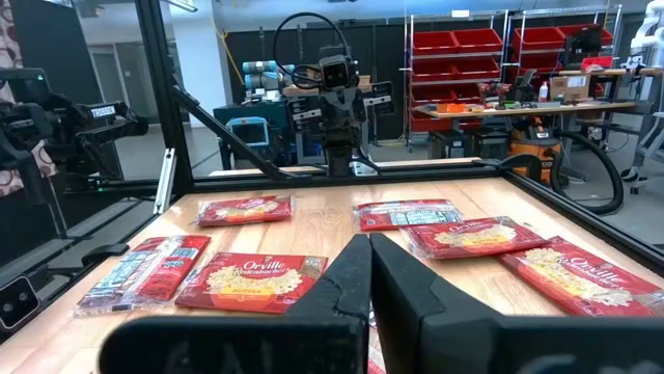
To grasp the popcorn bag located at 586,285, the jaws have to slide right.
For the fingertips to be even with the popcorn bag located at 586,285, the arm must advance 7.7 in.
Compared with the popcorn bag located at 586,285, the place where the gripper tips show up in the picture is higher.
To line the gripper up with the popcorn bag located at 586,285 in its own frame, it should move 10.0 in to the right and 6.4 in down.
